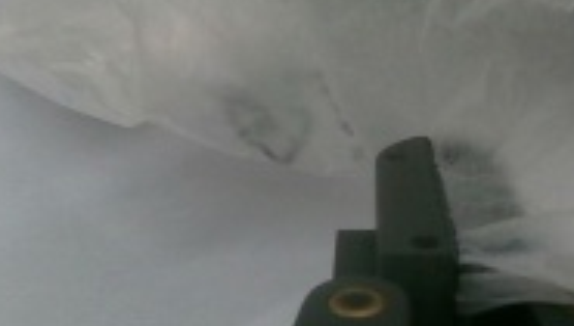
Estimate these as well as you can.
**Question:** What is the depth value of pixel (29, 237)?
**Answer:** The depth of pixel (29, 237) is 5.1 inches.

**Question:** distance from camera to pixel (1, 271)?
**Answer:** Along the camera's viewing axis, pixel (1, 271) is 5.0 inches out.

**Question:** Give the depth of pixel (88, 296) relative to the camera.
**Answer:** The camera sees pixel (88, 296) at a depth of 5.0 inches.

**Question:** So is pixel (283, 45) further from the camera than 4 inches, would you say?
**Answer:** Yes

